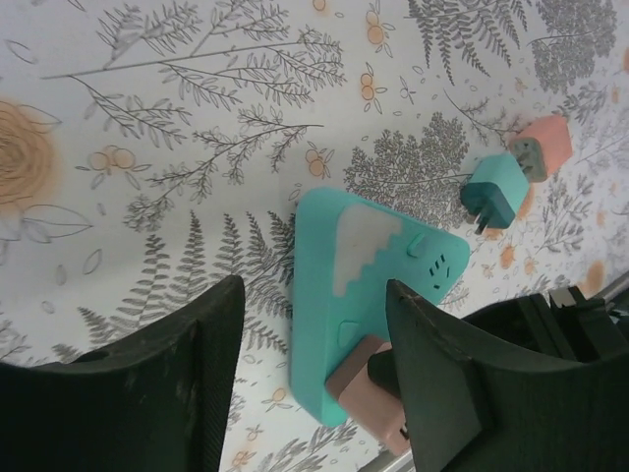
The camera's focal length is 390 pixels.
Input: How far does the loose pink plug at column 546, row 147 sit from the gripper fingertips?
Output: about 10.3 in
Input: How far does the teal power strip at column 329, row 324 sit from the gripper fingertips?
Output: about 2.1 in
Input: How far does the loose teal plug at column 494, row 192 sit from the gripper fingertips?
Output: about 7.6 in
